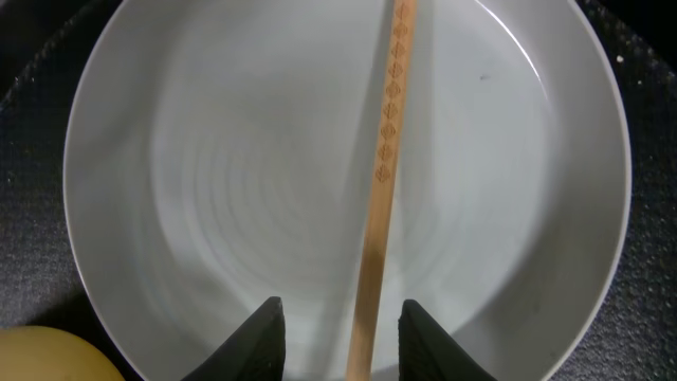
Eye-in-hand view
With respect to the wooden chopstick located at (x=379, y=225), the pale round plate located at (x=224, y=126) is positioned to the left in the frame.
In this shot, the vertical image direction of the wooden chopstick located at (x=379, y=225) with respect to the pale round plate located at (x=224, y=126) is down.
